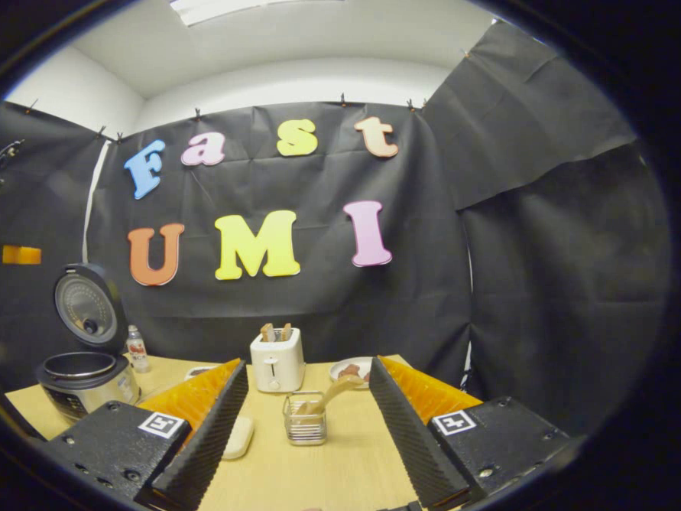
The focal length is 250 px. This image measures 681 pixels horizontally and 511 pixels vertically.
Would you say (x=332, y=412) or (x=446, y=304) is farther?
(x=446, y=304)

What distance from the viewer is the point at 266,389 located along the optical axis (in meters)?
0.55

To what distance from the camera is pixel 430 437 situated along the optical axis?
63 mm

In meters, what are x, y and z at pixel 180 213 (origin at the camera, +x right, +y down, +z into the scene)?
(-0.718, -0.229, 0.933)

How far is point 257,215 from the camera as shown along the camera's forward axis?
1013 mm

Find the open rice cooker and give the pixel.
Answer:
[88,372]

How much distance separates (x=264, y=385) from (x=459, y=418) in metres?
0.63

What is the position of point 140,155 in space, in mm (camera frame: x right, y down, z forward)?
(-1086, -675, 922)

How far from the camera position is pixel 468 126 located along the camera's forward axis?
0.82m

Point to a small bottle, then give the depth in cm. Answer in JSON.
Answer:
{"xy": [137, 349], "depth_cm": 55.0}

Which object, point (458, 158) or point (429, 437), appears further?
point (458, 158)

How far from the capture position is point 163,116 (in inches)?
41.23

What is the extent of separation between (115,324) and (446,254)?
3.919ft

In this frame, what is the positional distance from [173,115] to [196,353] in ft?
5.28

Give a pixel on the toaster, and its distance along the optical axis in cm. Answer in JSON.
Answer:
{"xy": [277, 365], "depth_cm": 56.2}

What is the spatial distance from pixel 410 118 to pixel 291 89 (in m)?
0.74

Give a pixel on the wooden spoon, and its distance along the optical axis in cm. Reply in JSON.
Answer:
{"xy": [335, 392], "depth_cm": 32.7}

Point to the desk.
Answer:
(300, 468)

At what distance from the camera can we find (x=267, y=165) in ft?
3.42

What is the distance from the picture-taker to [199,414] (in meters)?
0.07

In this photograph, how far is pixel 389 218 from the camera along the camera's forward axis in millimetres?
1016
